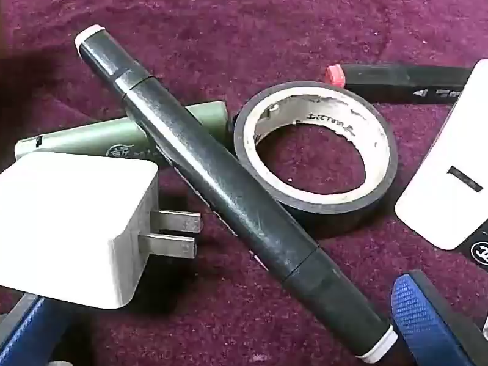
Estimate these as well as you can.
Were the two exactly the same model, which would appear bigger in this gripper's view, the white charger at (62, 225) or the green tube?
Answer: the white charger
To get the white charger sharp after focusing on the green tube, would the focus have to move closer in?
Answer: yes
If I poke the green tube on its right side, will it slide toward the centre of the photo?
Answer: no
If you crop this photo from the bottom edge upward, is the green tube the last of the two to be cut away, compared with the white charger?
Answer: yes
